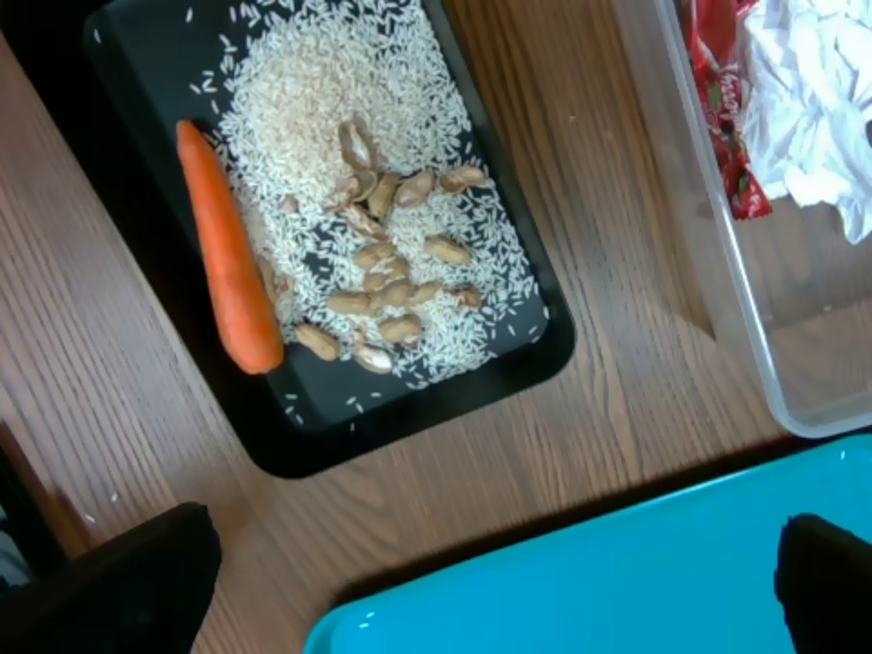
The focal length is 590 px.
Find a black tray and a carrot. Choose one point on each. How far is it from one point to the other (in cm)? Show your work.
Black tray: at (124, 148), depth ≈ 30.2 cm
Carrot: at (246, 315), depth ≈ 30.8 cm
Gap in the image plane ≈ 10.6 cm
Depth gap = 30.8 − 30.2 = 0.6 cm
Distance = √(gap in the image plane² + depth gap²) = √(10.6² + 0.6²) = 10.6 cm
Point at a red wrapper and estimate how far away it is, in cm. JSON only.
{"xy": [713, 75], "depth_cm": 27.1}
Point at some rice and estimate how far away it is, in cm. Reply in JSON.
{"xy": [342, 62], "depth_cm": 29.6}
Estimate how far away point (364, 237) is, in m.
0.319
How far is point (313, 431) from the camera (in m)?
0.352
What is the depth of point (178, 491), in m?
0.360
